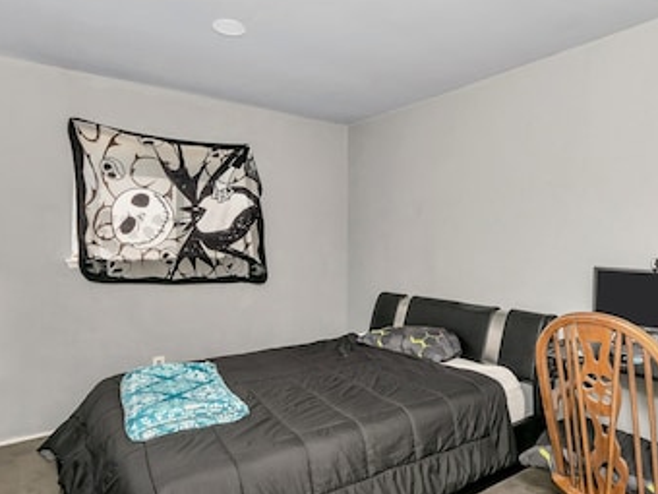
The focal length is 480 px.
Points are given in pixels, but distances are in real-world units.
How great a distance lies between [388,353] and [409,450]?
1027mm

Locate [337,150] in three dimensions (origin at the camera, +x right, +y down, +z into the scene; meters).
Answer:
(0.12, -0.90, 4.52)

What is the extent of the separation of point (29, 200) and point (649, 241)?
3681mm

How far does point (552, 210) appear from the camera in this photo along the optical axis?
279 cm

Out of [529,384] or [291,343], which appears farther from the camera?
[291,343]

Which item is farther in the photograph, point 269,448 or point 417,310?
point 417,310

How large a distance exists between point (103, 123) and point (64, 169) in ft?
1.33

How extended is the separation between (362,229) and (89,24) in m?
2.51

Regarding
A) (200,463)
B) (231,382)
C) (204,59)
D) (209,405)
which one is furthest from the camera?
(204,59)

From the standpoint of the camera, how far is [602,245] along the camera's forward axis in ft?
8.23

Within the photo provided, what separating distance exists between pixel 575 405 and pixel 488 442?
954 millimetres

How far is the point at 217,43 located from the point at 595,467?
2763 millimetres

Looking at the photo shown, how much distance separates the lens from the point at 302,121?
14.2 feet

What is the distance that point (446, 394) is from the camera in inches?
90.1

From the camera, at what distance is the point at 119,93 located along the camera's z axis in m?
3.53

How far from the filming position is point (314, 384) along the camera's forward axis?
2.51m

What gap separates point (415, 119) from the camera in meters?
3.82

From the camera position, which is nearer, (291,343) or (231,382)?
(231,382)

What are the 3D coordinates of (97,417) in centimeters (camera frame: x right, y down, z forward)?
(-102, 77, 226)

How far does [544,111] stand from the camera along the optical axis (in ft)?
9.29

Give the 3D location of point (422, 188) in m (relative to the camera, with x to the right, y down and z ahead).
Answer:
(0.77, -0.46, 3.73)

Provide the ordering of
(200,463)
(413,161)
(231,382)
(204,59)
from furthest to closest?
(413,161) > (204,59) > (231,382) > (200,463)

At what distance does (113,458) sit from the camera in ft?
6.13
